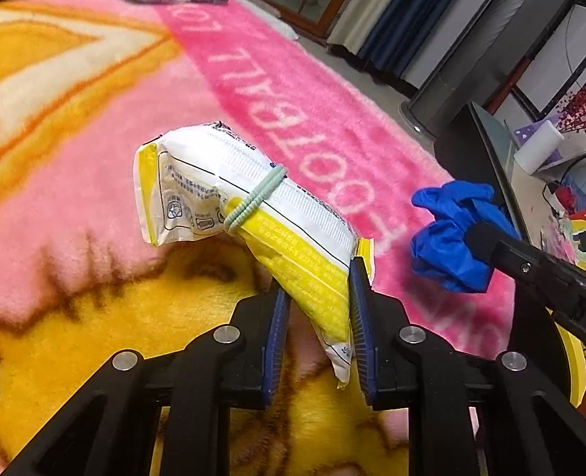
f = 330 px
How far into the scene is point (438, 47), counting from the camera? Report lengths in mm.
The camera is separated from point (438, 47) by 1744 mm.
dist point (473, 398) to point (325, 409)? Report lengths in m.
The estimated distance from point (325, 409) to point (473, 398) is 0.084 m.
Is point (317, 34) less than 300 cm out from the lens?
yes
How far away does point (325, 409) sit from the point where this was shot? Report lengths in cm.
In this image, the depth of point (325, 409) is roughly 13.6 cm.
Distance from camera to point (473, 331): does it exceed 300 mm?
no
